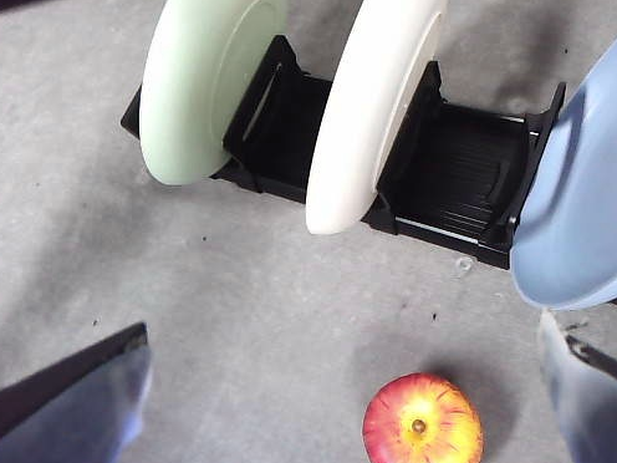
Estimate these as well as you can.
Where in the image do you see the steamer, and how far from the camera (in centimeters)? I can't tell, because I don't see any steamer.
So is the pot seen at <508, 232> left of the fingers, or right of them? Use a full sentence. This photo doesn't show any pot.
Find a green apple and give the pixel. I don't see a green apple.
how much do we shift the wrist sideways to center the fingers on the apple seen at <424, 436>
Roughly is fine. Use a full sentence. The side-to-side move that centers the gripper on the apple seen at <424, 436> is 4cm to the right.
